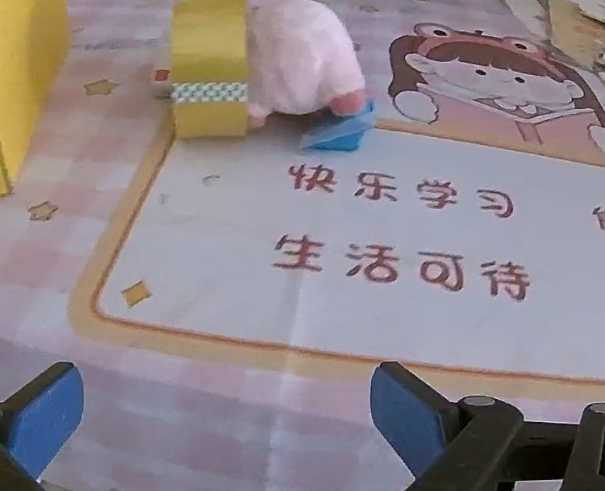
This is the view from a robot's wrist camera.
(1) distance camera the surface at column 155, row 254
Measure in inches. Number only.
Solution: 11.0
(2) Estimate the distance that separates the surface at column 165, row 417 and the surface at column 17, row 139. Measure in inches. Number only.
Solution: 7.5
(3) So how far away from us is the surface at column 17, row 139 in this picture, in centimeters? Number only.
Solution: 31.1
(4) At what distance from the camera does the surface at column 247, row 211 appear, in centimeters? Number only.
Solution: 30.8
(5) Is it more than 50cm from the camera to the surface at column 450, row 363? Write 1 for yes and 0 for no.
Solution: 0
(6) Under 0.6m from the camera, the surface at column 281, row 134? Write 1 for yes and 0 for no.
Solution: 1
